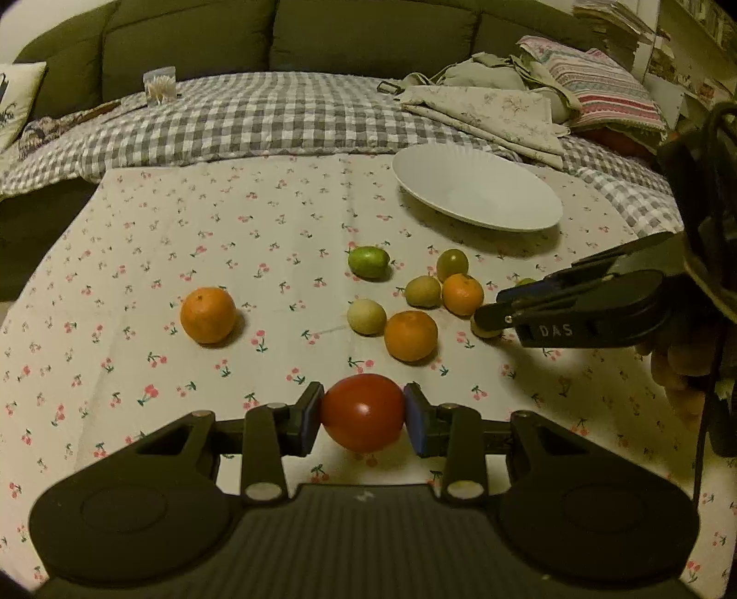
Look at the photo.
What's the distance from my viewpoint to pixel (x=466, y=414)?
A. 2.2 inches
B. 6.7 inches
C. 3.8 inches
C
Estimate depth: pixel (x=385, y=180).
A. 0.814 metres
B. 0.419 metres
B
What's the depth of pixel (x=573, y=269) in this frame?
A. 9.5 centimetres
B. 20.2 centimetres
B
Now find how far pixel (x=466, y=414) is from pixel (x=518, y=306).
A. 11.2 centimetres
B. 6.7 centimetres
A
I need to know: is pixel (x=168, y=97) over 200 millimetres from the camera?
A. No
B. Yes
B
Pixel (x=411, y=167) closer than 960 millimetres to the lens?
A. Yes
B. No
A
